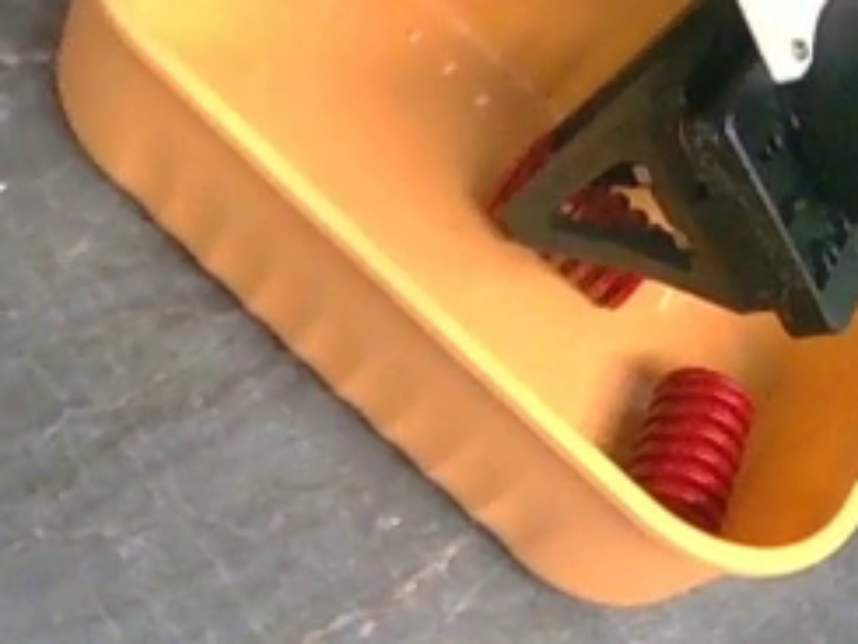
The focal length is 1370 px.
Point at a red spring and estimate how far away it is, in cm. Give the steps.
Location: (691, 439)
Opposite edges: (641, 430), (739, 459)
Apparent size = √((739 - 641)² + (459 - 430)²) = 102 px
Actual size ≈ 2.8 cm
Distance from the camera = focal length × actual size / apparent size = 1370 × 2.8 / 102 = 37.6 cm
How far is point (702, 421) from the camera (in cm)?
37.9
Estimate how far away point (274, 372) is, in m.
0.353
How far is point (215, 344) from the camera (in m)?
0.349
